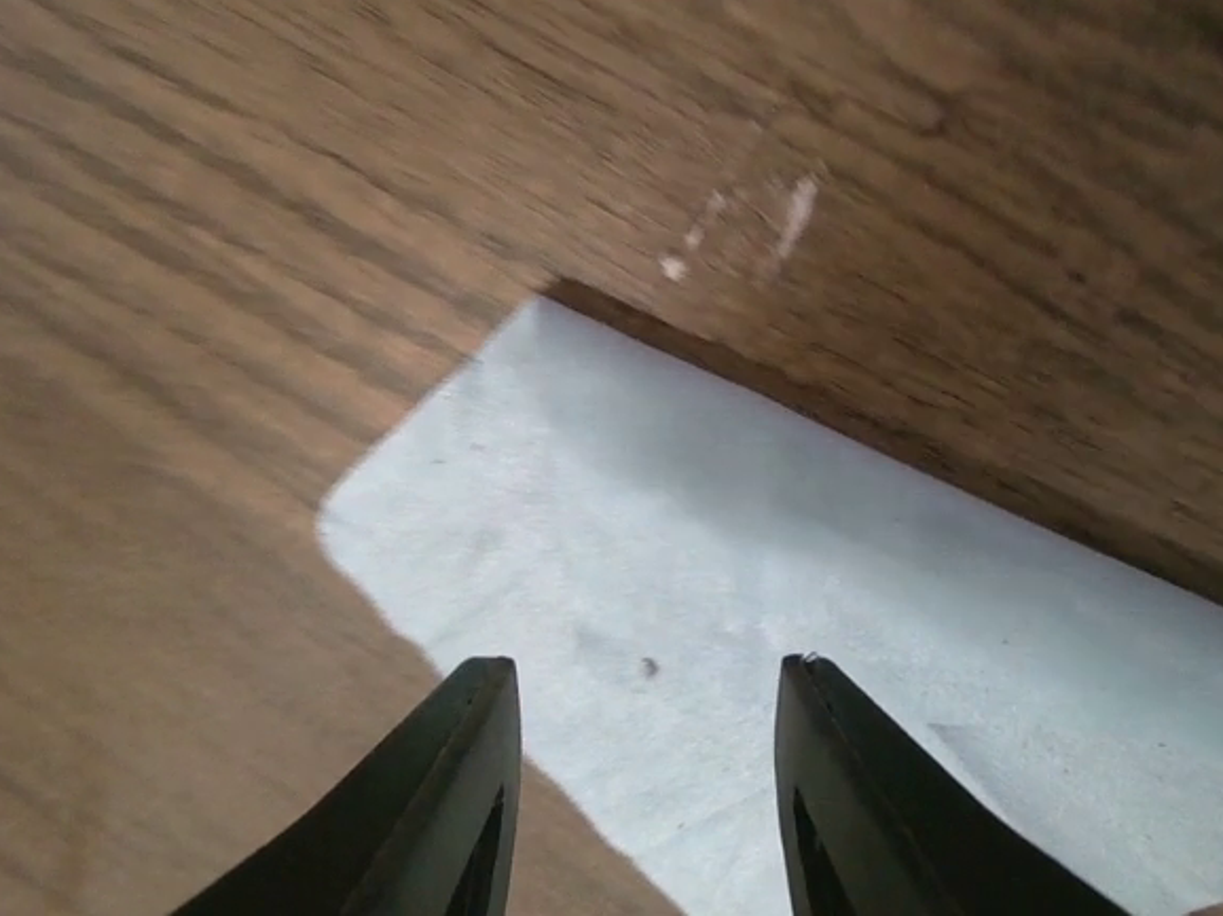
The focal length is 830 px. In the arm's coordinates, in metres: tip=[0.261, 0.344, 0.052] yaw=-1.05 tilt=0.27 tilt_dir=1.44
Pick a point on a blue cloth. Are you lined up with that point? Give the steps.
Blue cloth: pixel (807, 557)
Spot straight below the gripper: (697, 566)
Error right in the image ≈ 0.017 m
Error up in the image ≈ 0.003 m
Image right, in the arm's axes = (cos(yaw), sin(yaw)) = (cos(-1.05), sin(-1.05)) = (0.498, -0.867)
Image up, in the arm's axes = (-sin(yaw), cos(yaw)) = (0.867, 0.498)
Move = error right * image right + error up * image up = 0.017 * (0.498, -0.867) + 0.003 * (0.867, 0.498) = (0.011, -0.013) m
Goal = tip + move = (0.261, 0.344) + (0.011, -0.013) = (0.272, 0.331) m
Distance to move = sqrt(0.011^2 + (-0.013)^2) = 0.017 m
Lined up (within 0.02 m)? 0.017 < 0.02, so yes
